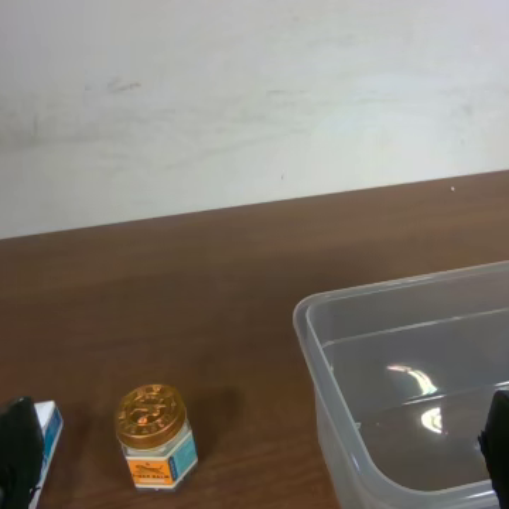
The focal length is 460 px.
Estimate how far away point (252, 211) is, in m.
0.618
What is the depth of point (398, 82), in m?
0.595
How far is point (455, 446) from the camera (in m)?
0.281
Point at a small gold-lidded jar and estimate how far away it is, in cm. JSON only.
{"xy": [154, 431], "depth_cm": 24.6}
